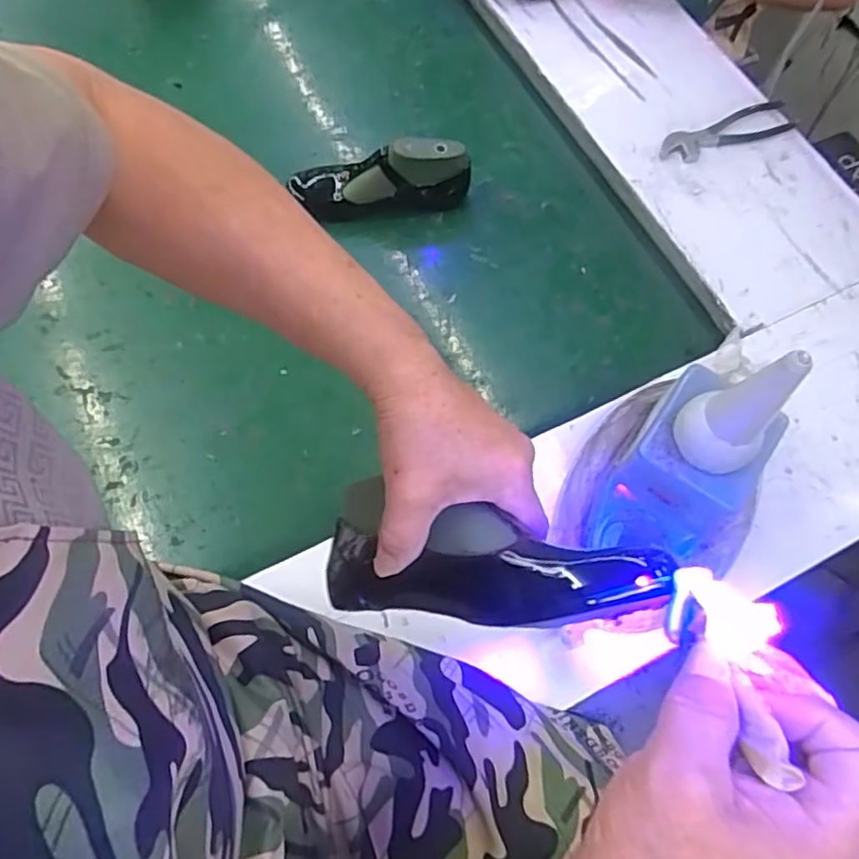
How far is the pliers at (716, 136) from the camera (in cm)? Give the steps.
Edge pixels: (661, 144), (783, 105)
True span parallel to the image plane ≈ 16.7 cm
Span in the image = √((783 − 661)² + (144 − 105)²) = 128 px
Focal length ≈ 660 px
Depth = focal length × true span / span in the image = 660 × 16.7 / 128 = 86.1 cm
